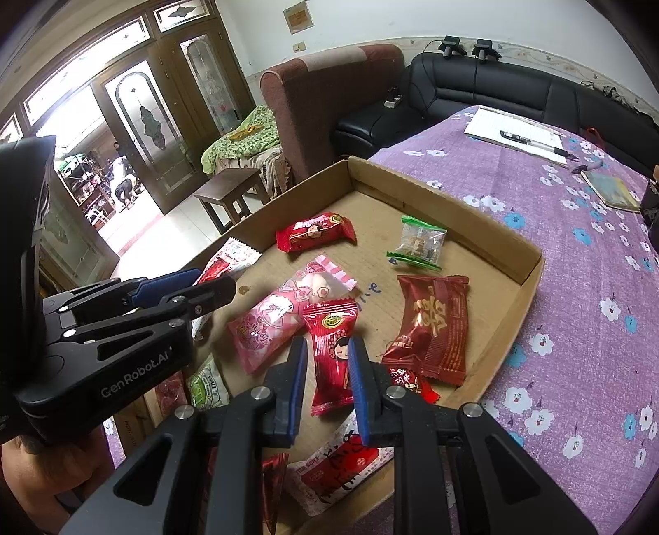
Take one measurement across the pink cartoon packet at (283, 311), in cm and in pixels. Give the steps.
True span ≈ 9.3 cm
Edges: (237, 351), (338, 265)
Apparent span = √((338 - 237)² + (351 - 265)²) = 133 px
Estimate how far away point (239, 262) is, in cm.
16.1
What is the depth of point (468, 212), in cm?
16.3
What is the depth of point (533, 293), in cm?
11.4
